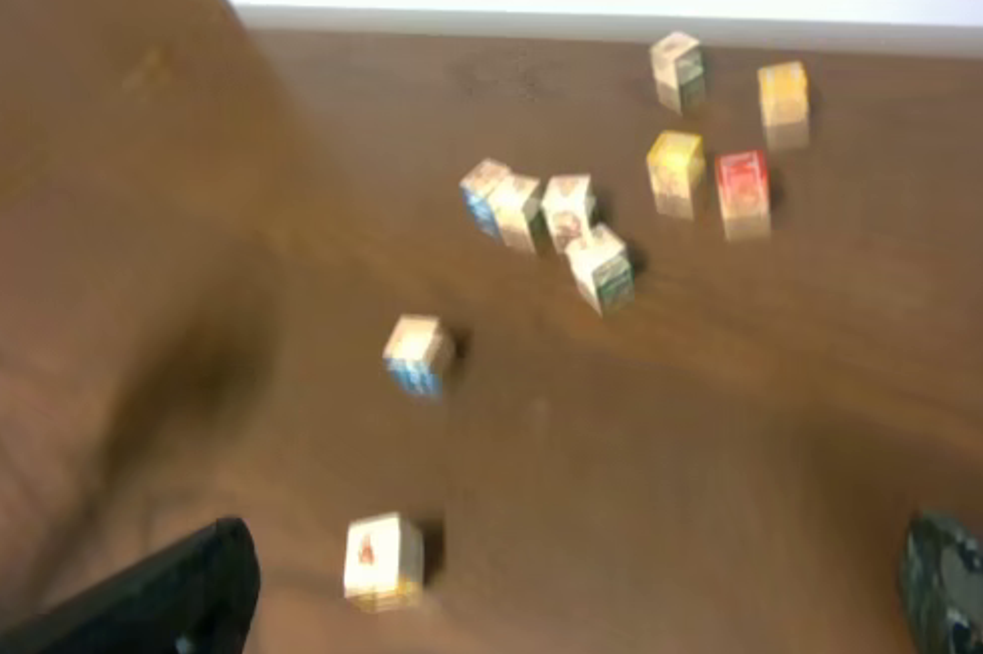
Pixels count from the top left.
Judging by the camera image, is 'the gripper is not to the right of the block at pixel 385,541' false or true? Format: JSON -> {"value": "false"}
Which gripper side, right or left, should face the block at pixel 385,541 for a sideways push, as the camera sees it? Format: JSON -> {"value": "left"}
